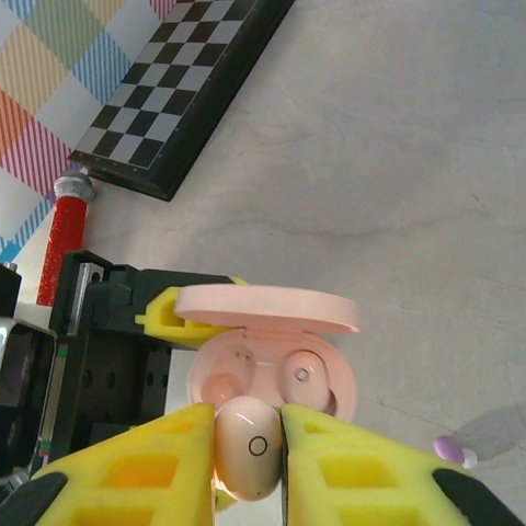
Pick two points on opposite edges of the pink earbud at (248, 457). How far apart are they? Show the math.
True size ≈ 2.1 cm
Edge pixels: (248, 396), (248, 501)
Size in pixels = 501 - 396 = 105 px
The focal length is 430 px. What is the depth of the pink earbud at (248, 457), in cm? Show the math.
Depth = focal length × true size / size in pixels = 430 × 2.1 / 105 = 8.6 cm
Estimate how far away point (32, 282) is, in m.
0.582
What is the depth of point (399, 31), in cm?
49.0
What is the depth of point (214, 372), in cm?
15.5
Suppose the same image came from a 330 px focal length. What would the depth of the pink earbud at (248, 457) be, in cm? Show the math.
Depth = focal length × true size / size in pixels = 330 × 2.1 / 105 = 6.6 cm
